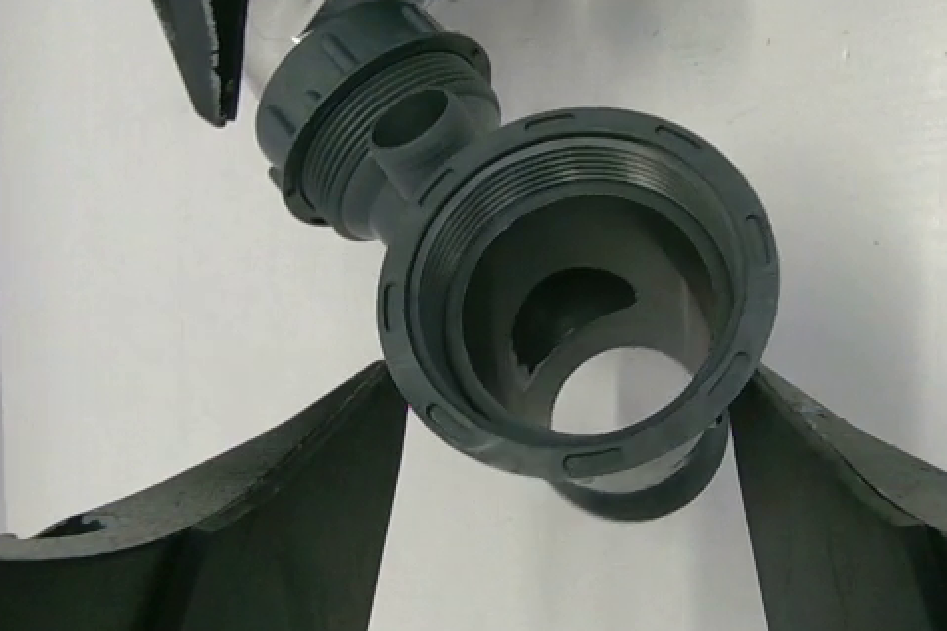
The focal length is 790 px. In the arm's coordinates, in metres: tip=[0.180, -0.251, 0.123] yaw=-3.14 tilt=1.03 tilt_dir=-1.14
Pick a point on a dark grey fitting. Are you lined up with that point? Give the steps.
Dark grey fitting: at (560, 237)
Spot straight below the gripper: (559, 381)
Gap right in the image ~ 0.004 m
Gap up in the image ~ 0.027 m
Image right, in the arm's axes = (cos(yaw), sin(yaw)) = (cos(-3.14), sin(-3.14)) = (-1.000, -0.002)
Image up, in the arm's axes = (-sin(yaw), cos(yaw)) = (0.002, -1.000)
Move = gap right * image right + gap up * image up = 0.004 * (-1.000, -0.002) + 0.027 * (0.002, -1.000) = (-0.004, -0.027) m
New position = tip + move = (0.180, -0.251) + (-0.004, -0.027) = (0.176, -0.278) m
Length of the move = sqrt((-0.004)**2 + (-0.027)**2) = 0.027 m
Lined up (within 0.02 m)? 0.027 >= 0.02, so no
